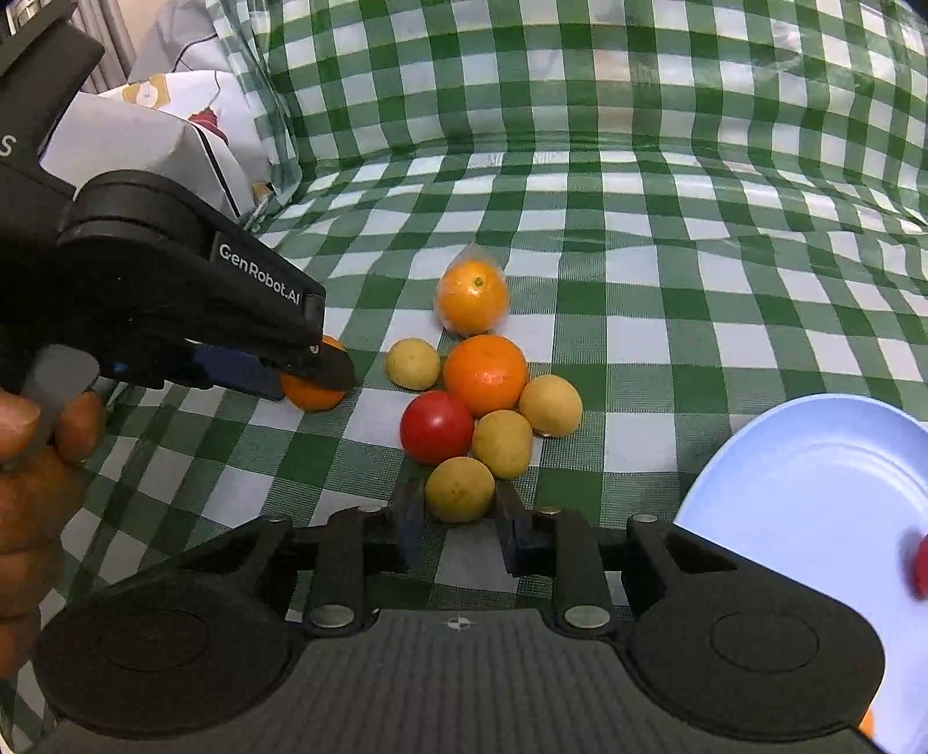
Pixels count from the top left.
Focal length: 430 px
<question>Can you estimate how wide the plastic-wrapped orange actually is? Measure in metres.</question>
<answer>0.039</answer>
<question>Which one's further back, the plastic-wrapped orange or the pale blue plate?</question>
<answer>plastic-wrapped orange</answer>
